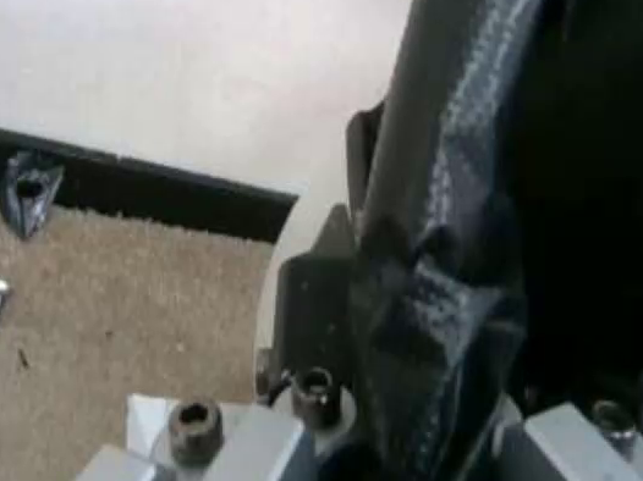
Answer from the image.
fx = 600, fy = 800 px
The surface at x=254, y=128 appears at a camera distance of 577 millimeters.
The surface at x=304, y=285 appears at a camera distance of 125 millimeters.
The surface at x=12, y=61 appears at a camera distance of 502 millimeters.
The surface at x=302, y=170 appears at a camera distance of 617 millimeters.
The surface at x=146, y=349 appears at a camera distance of 543 millimeters.
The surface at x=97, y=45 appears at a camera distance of 505 millimeters.
